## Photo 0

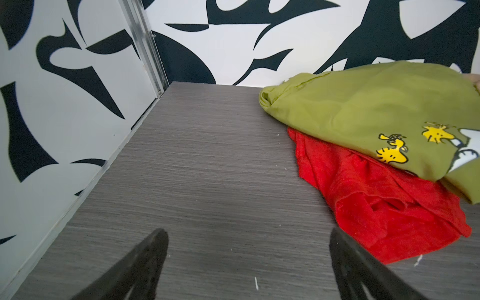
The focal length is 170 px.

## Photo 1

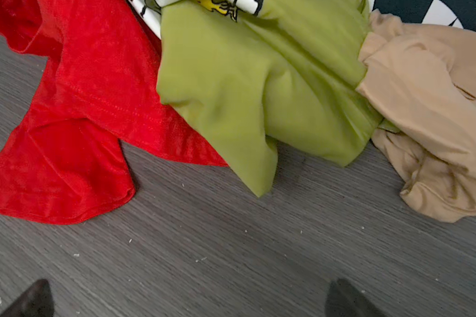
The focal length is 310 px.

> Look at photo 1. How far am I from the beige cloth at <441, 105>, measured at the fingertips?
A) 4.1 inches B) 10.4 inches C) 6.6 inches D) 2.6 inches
B
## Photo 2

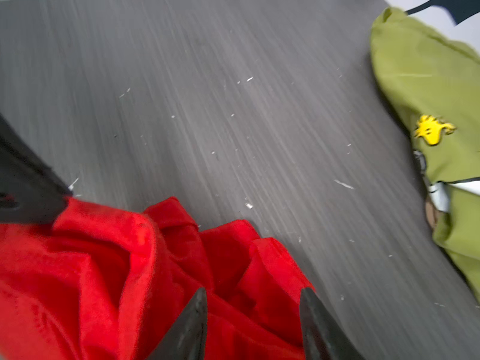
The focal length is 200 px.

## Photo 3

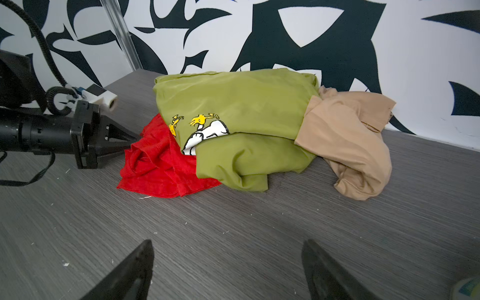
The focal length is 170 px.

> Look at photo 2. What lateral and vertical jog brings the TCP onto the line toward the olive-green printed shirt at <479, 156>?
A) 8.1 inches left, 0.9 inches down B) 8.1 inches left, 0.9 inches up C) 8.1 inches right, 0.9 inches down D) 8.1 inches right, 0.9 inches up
D
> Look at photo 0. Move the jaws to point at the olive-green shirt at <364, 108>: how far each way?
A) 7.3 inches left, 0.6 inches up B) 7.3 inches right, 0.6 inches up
B
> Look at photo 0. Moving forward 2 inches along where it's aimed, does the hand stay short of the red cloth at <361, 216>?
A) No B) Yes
B
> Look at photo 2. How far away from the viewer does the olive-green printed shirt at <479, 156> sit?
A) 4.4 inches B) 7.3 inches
B
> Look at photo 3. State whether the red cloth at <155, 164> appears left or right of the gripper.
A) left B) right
A
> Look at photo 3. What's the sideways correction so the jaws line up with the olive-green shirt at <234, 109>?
0.4 inches right.
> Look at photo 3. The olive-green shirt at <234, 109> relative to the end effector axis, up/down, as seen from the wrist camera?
0.8 inches up.
